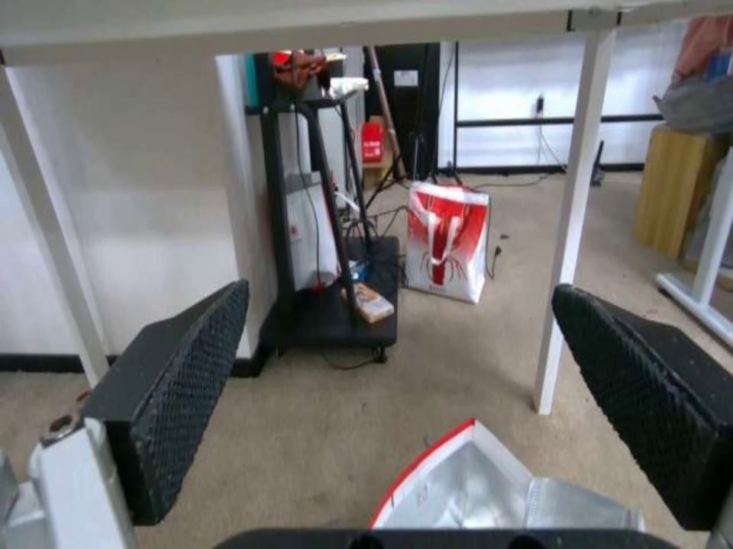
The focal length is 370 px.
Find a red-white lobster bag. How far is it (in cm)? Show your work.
Position in the image: (449, 218)
Edges: (408, 239), (485, 245)
Span in the image = √((485 - 408)² + (245 - 239)²) = 77 px
Real span ≈ 27.4 cm
Distance = focal length · real span / span in the image = 370 · 27.4 / 77 = 131.7 cm
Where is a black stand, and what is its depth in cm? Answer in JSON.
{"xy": [306, 317], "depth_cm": 114.9}
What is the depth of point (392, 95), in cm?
262.8
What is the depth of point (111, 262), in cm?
97.8
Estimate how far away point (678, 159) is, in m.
1.528
